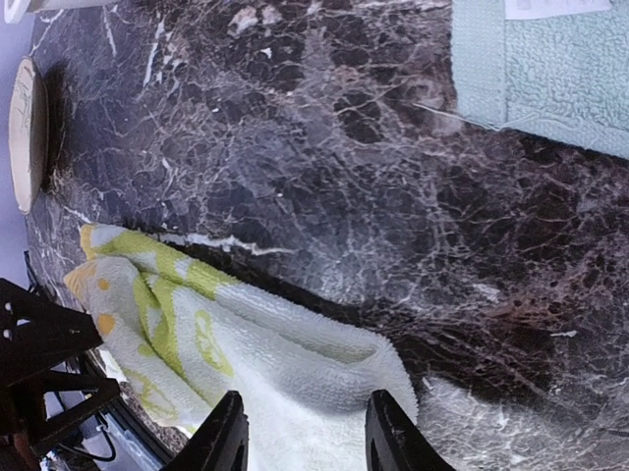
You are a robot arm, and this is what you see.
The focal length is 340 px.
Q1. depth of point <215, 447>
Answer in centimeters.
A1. About 6.4 centimeters from the camera.

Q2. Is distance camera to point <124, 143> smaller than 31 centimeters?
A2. yes

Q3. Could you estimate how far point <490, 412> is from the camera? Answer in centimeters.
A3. Close to 9.4 centimeters.

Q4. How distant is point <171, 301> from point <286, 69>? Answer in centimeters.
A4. Somewhere around 11.4 centimeters.

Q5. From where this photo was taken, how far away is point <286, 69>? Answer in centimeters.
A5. Its depth is about 11.3 centimeters.

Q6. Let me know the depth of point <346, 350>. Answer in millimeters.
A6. Depth: 112 millimeters.

